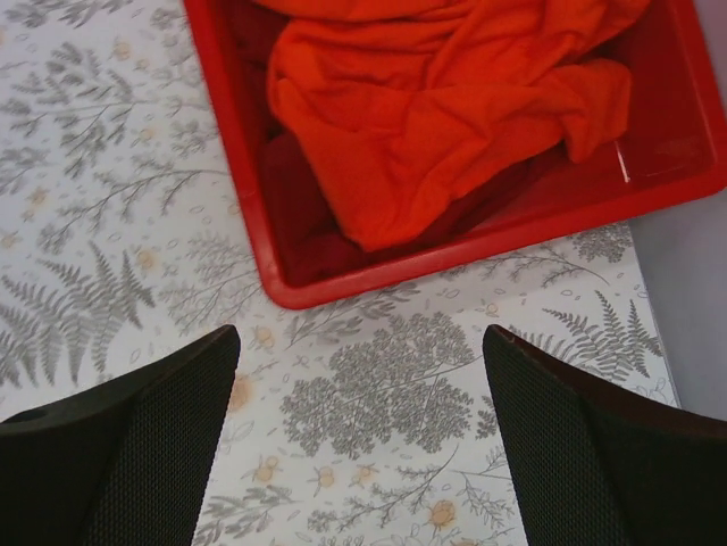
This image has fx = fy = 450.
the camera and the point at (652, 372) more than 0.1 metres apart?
Yep.
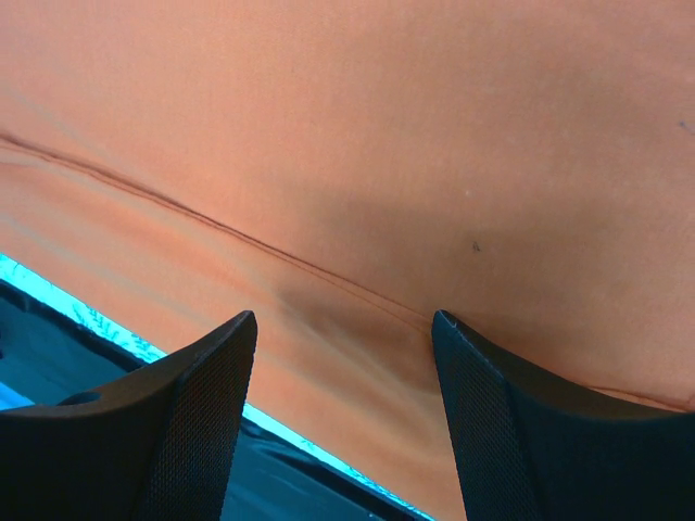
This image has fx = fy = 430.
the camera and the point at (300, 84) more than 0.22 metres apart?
Nope.
